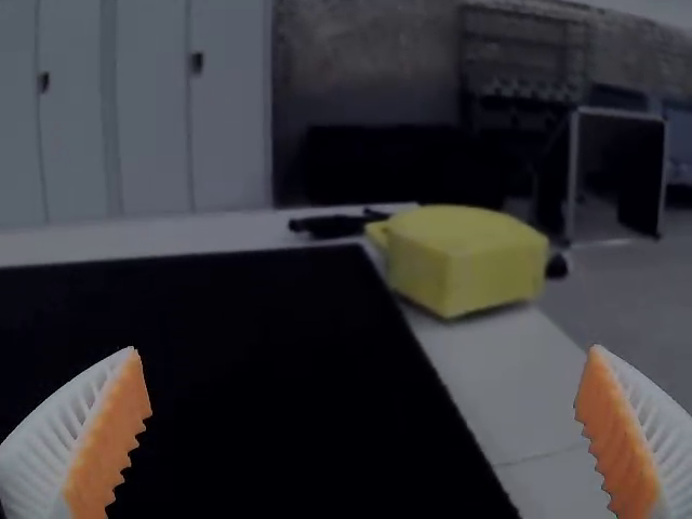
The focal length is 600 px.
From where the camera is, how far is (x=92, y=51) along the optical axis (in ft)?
9.467

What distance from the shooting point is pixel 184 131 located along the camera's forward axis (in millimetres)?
3195

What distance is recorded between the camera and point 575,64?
12.068 ft

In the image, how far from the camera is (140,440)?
0.444 m

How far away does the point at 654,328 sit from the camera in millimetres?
2094

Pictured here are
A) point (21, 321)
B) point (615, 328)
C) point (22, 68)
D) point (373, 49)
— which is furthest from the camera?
point (373, 49)

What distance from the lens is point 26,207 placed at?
10.319 feet

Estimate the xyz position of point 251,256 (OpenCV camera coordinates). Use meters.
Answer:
(-0.148, -0.020, 0.857)

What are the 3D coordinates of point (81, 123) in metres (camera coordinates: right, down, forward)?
(-1.579, -0.852, 3.038)

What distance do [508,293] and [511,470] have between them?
0.298 metres

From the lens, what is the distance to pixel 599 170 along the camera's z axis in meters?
3.147

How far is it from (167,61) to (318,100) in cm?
104.3

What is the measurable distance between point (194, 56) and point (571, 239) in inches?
91.89

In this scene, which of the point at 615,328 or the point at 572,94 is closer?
the point at 615,328

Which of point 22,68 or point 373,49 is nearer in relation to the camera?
point 22,68

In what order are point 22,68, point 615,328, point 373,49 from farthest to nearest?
point 373,49 > point 22,68 > point 615,328

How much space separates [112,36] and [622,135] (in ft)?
9.774

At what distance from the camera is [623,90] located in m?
3.615

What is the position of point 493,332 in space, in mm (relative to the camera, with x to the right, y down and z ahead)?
(161, 71, 674)

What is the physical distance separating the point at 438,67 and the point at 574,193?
131.3cm

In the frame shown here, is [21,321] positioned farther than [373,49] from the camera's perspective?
No

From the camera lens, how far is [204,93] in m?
3.136

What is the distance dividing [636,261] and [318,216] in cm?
237.9
